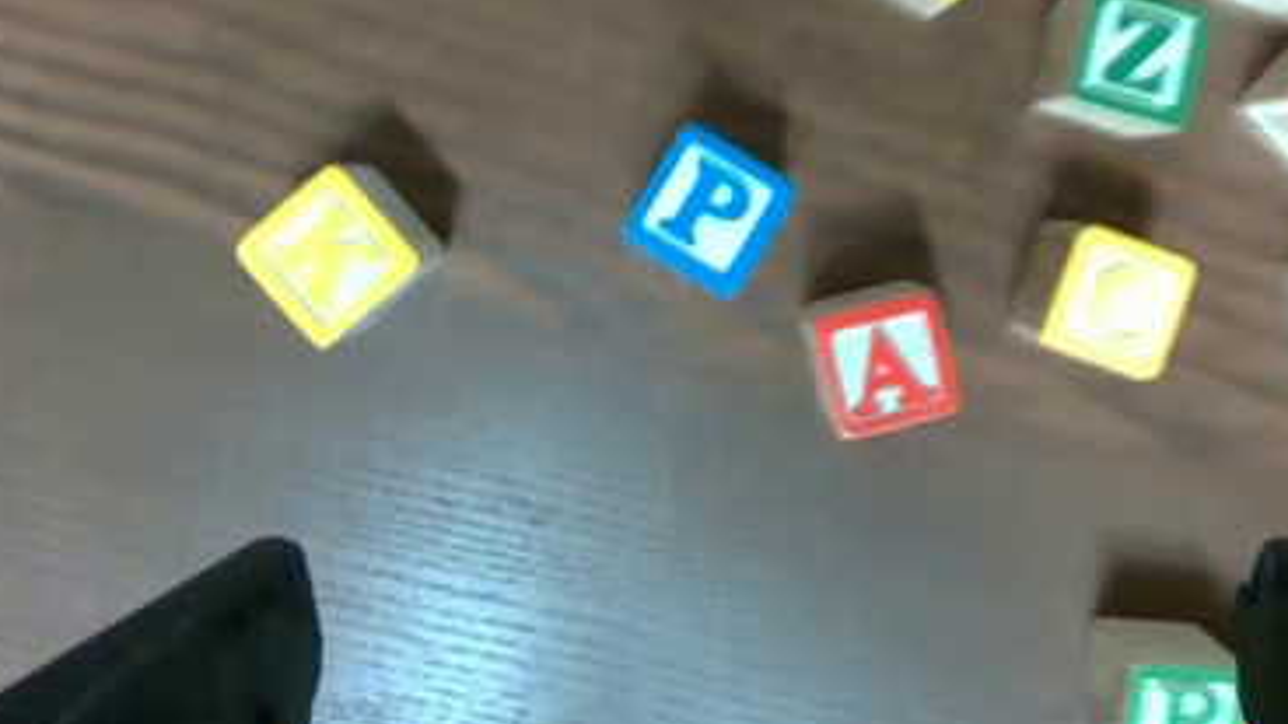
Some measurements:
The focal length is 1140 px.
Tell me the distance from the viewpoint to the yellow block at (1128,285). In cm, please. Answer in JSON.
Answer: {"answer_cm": 26.8}
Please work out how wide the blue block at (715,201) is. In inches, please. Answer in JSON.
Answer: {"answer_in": 1.2}
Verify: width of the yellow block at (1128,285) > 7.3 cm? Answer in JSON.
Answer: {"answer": false}
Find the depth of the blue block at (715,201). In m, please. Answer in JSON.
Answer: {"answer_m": 0.259}
